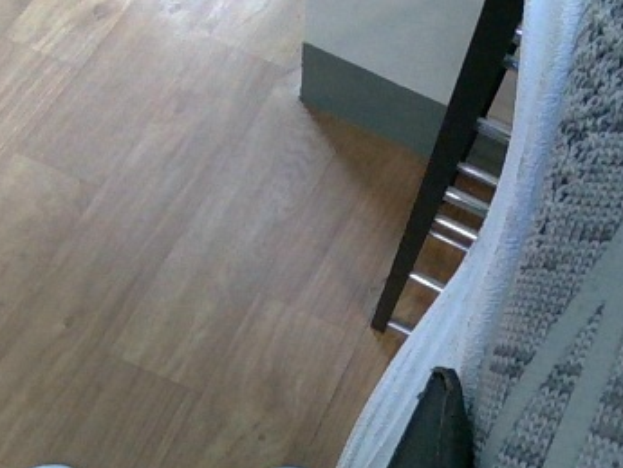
Q: Camera distance of the floor at pixel [42, 158], in metres? Digits only.
A: 0.781
Q: Camera distance of pixel [255, 297], in metres? Digits only.
A: 0.716
Q: Camera distance of pixel [56, 447], in metres? Digits only.
A: 0.660
Q: Camera distance of pixel [371, 183], in metres? Digits only.
A: 0.771
Q: Camera distance of pixel [604, 450], in metres? Digits only.
A: 0.064
